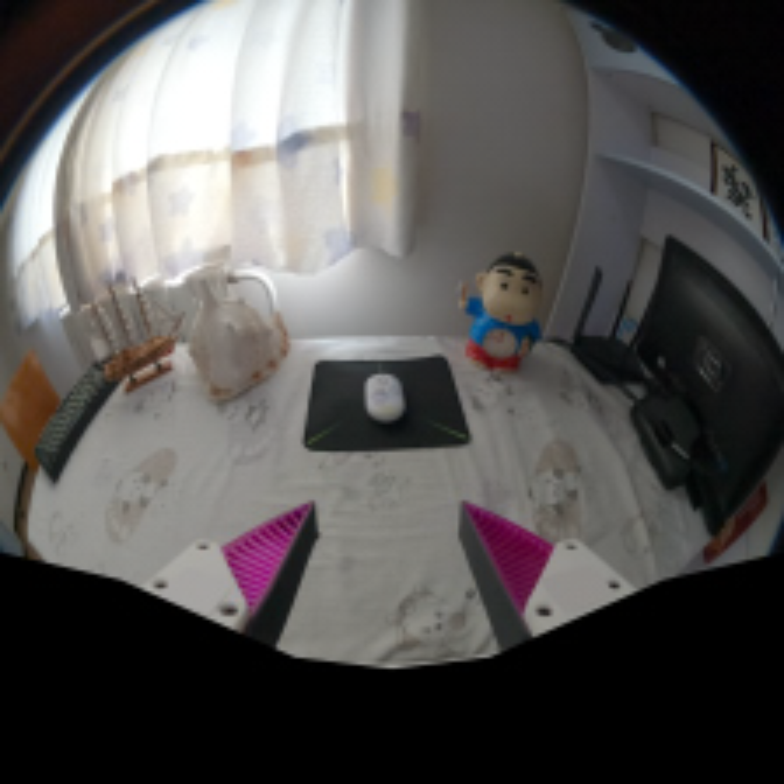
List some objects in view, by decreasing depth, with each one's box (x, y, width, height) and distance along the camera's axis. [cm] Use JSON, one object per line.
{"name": "black router", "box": [570, 270, 78, 115], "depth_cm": 59.6}
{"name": "white computer mouse", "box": [364, 374, 42, 50], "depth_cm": 47.6}
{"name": "cartoon boy figurine", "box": [458, 252, 84, 119], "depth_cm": 47.0}
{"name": "black mouse pad", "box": [304, 357, 165, 95], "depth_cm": 46.8}
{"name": "glass pitcher", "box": [186, 266, 104, 136], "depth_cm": 43.9}

